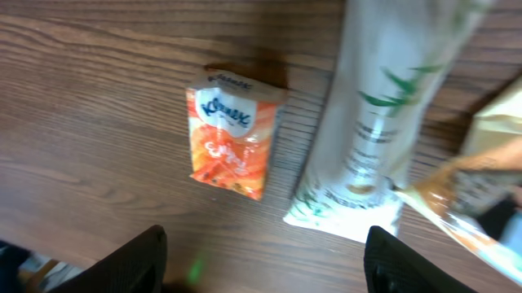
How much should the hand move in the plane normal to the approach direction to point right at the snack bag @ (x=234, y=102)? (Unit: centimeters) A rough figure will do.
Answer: The in-plane displacement from the gripper axis to the snack bag @ (x=234, y=102) amounts to 1 centimeter to the left and 3 centimeters up.
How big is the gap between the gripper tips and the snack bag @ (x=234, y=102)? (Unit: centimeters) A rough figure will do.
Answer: The distance separating the snack bag @ (x=234, y=102) from the fingertips is 7 centimeters.
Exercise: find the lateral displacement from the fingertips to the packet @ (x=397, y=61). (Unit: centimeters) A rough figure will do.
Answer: Measured left/right from the fingertips, the packet @ (x=397, y=61) sits 5 centimeters to the right.
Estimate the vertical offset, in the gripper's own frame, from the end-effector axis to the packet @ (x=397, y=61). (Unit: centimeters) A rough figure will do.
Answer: The up/down offset of the packet @ (x=397, y=61) from the tool axis, in the gripper's frame, is 6 centimeters up.
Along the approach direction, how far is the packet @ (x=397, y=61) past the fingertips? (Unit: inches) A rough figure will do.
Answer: Only counting the approach direction, the packet @ (x=397, y=61) is forward of the fingertip plane by 1 inch.
